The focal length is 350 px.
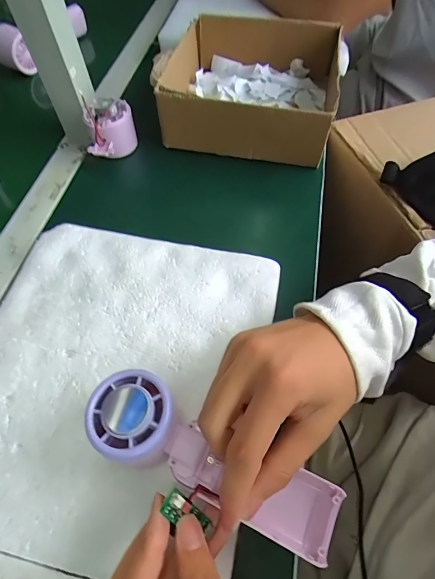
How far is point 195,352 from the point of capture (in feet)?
0.990

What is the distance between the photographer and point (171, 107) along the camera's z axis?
15.63 inches

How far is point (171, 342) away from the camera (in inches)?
12.03

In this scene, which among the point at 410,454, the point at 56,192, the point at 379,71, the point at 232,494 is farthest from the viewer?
the point at 379,71

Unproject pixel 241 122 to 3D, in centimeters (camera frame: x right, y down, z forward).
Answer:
(2.6, -18.5, 39.0)

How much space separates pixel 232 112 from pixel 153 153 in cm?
12.0

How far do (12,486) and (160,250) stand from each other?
227mm

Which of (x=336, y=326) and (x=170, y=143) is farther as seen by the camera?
(x=170, y=143)

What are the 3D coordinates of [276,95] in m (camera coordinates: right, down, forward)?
(0.077, -0.255, 0.464)

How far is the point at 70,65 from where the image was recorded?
39.0 centimetres

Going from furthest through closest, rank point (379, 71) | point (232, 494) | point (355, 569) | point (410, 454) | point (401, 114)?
point (379, 71) > point (401, 114) > point (410, 454) > point (355, 569) > point (232, 494)

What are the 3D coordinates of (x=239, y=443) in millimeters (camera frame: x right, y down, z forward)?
(12, 83, 190)

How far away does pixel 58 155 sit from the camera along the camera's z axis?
44.5 cm

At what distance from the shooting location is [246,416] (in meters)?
0.193

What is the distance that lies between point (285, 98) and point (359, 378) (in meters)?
0.393

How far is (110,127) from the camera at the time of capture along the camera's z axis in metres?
0.410

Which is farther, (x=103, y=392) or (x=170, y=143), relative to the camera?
(x=170, y=143)

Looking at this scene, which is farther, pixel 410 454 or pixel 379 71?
pixel 379 71

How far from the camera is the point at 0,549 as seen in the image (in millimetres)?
234

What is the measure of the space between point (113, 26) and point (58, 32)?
1.167ft

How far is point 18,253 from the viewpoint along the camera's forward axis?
0.370 m

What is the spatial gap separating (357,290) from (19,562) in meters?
0.290

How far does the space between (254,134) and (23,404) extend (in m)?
0.351
